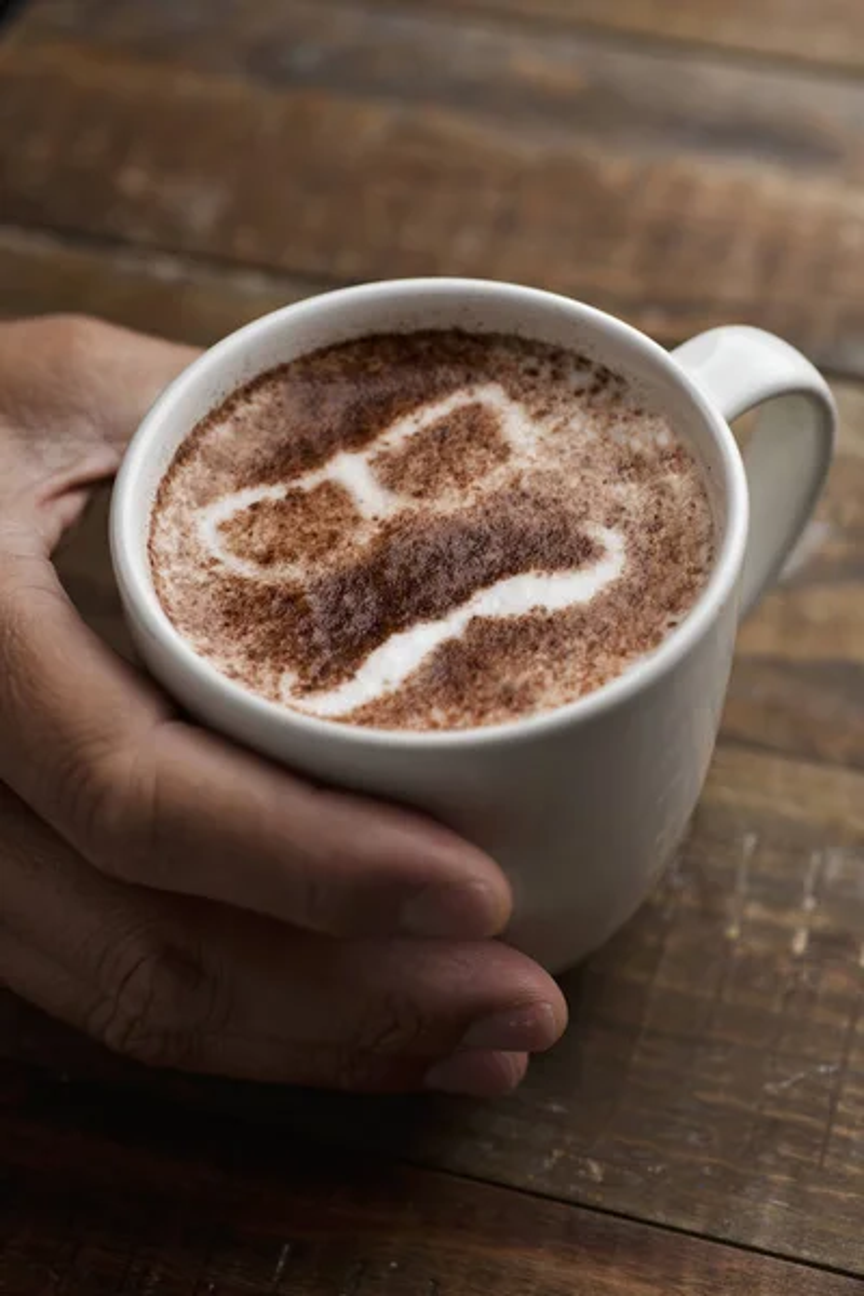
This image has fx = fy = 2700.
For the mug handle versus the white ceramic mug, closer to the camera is the white ceramic mug.
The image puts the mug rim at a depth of 13.7 inches.
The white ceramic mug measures 3.5 inches across.
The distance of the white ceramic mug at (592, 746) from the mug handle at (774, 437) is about 3.4 inches.
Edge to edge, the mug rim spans 3.4 inches.
